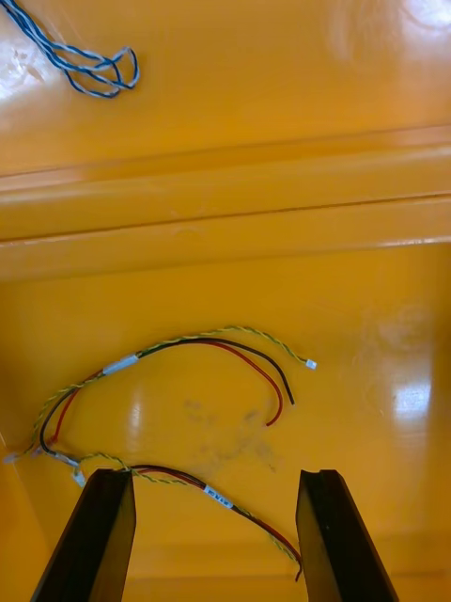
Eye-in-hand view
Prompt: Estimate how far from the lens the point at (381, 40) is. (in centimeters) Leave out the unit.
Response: 14.9

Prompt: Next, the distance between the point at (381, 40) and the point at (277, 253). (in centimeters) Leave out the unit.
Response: 10.6

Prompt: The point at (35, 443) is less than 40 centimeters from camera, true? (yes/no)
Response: yes

